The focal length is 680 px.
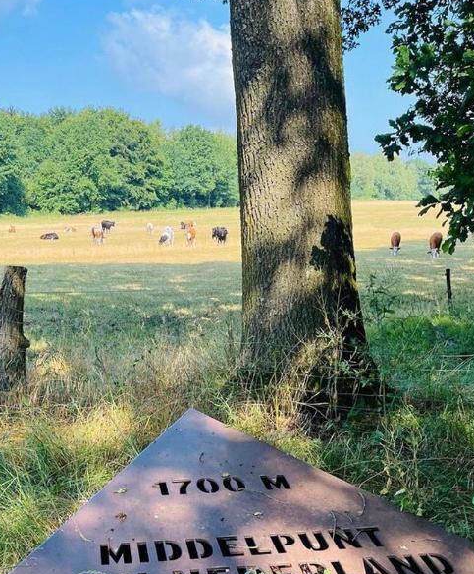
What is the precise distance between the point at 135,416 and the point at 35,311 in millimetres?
11470

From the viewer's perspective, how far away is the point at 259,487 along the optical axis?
3079mm

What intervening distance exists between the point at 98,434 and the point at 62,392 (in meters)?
1.04

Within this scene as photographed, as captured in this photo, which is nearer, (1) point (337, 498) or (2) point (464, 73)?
(1) point (337, 498)

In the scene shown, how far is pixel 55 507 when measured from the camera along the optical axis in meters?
3.46

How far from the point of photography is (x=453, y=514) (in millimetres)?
3458

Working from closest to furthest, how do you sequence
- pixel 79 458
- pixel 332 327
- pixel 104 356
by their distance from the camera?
1. pixel 79 458
2. pixel 332 327
3. pixel 104 356

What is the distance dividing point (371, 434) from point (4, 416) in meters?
2.58

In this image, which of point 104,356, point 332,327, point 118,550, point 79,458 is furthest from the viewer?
point 104,356

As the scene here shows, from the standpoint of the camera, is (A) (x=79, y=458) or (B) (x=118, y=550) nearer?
(B) (x=118, y=550)

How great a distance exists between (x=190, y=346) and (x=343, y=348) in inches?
66.7

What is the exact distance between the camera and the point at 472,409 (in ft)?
15.4

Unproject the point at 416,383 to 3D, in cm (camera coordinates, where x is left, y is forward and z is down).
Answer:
(-138, 529, 75)

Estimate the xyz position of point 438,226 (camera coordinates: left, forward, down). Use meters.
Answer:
(-17.71, 61.77, -5.24)

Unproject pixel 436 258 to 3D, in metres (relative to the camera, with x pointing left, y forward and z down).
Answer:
(-9.09, 31.91, -1.24)

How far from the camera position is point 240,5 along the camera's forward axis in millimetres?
5171

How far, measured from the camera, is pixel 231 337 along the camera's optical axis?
540 centimetres

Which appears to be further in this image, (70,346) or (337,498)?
(70,346)

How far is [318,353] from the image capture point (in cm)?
479

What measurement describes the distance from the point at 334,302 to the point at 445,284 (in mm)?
15904

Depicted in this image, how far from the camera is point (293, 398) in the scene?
4.59 meters

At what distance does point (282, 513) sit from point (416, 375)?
2.83m

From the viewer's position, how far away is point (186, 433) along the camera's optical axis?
3498 mm
